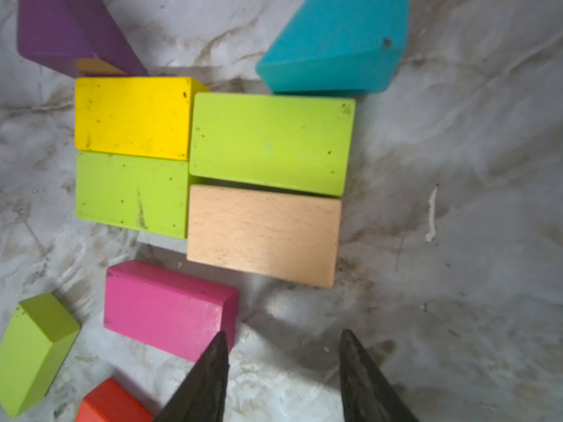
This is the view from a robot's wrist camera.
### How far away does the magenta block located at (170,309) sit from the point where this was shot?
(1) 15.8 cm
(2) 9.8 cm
2

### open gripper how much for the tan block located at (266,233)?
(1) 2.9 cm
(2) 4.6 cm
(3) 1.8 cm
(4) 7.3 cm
1

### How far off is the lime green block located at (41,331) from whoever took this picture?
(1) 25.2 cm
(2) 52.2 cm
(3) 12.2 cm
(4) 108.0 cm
3

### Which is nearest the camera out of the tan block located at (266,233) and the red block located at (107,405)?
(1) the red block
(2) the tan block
2

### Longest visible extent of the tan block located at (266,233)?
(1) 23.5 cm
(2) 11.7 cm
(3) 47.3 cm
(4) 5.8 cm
4

